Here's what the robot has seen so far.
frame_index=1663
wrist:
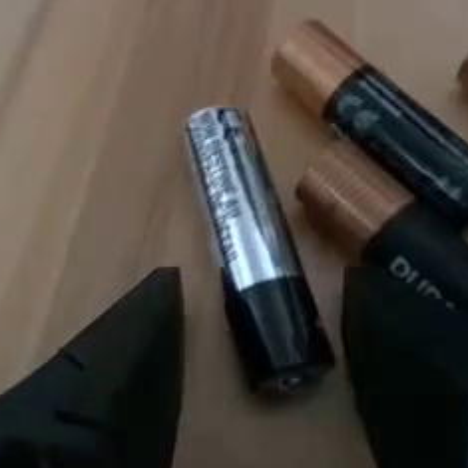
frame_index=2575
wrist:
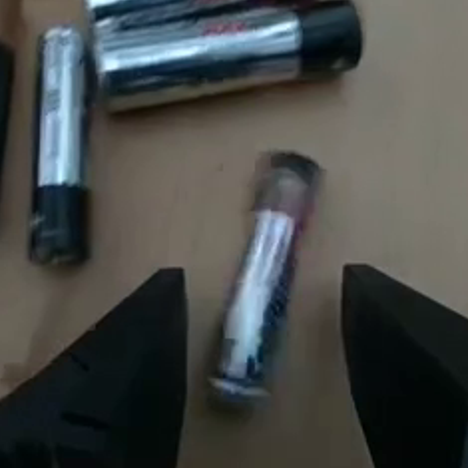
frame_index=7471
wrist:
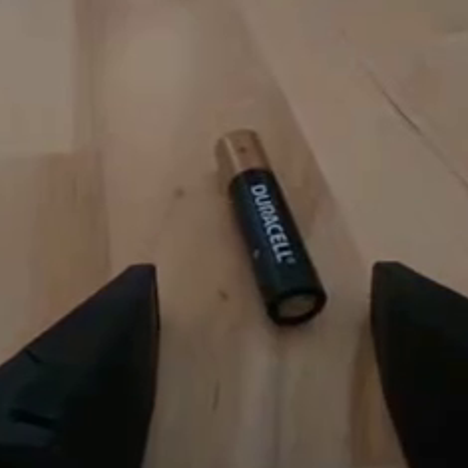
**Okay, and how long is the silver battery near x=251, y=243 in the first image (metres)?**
0.050 meters

